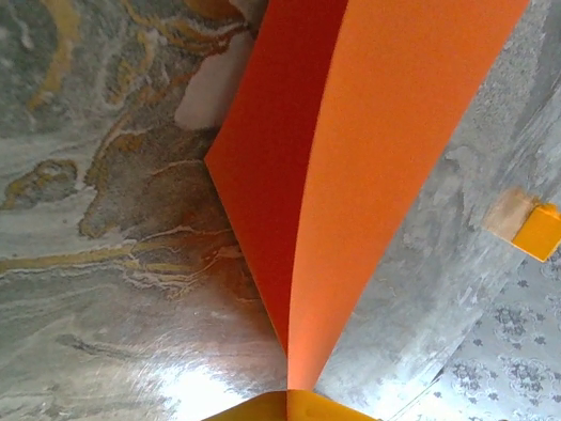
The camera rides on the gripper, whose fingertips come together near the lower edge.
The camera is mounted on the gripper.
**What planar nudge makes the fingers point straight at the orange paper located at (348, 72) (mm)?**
right by 10, up by 70

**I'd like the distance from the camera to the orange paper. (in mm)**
68

